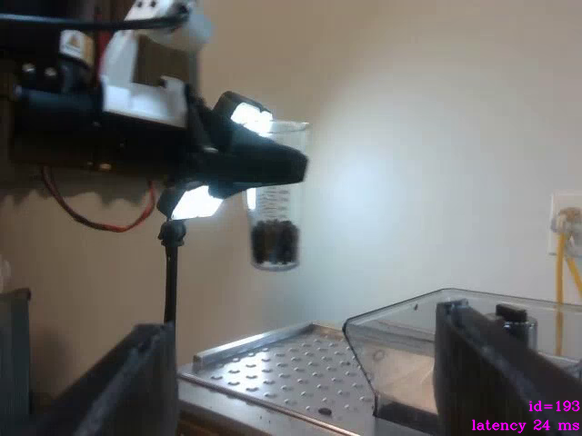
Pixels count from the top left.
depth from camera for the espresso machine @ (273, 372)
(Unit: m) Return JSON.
{"answer_m": 0.40}
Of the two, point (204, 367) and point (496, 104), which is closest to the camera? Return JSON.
{"answer": "point (204, 367)"}
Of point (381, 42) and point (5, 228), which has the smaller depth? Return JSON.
{"answer": "point (381, 42)"}
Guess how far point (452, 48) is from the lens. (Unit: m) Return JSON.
{"answer_m": 1.27}
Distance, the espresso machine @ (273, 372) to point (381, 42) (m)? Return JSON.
{"answer_m": 1.15}
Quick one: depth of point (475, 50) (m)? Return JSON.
{"answer_m": 1.24}
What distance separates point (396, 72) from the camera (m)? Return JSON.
{"answer_m": 1.35}
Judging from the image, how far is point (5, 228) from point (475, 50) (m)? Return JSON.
{"answer_m": 1.98}
